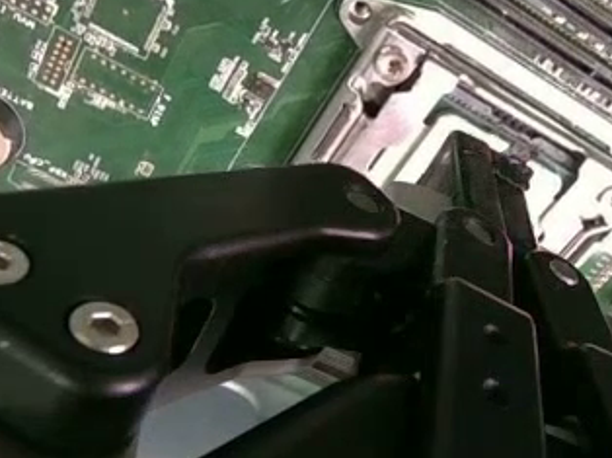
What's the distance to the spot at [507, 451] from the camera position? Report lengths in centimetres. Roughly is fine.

Roughly 7cm.

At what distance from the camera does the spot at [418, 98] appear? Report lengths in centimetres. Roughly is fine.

Around 18cm.

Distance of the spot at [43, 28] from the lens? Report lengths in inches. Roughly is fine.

8in or so.

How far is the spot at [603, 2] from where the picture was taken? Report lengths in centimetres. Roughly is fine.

17cm, roughly.

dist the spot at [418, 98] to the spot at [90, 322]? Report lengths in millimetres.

Close to 123mm.

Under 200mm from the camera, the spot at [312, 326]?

yes

